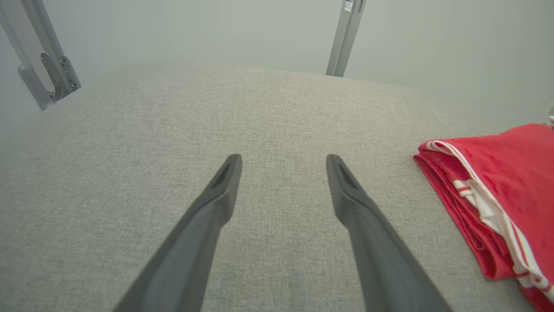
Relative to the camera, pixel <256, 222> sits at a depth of 18.0 cm.
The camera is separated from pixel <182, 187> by 19.6 cm.
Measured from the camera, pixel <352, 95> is 37.5 cm away.
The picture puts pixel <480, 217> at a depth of 18.8 cm.
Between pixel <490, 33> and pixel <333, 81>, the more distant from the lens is pixel <490, 33>.
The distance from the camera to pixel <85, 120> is 26.0 cm.
